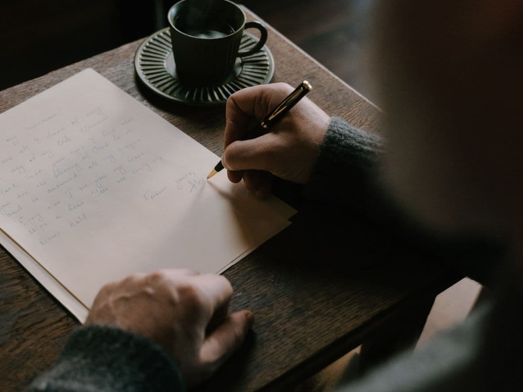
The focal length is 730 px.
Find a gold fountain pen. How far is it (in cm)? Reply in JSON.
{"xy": [272, 117], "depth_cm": 66.9}
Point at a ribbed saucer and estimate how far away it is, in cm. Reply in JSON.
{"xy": [192, 95], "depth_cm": 76.3}
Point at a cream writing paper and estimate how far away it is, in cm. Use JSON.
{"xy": [100, 190], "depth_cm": 67.6}
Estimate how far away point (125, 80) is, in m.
0.791
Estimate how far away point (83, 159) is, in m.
0.704
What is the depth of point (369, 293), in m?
0.605
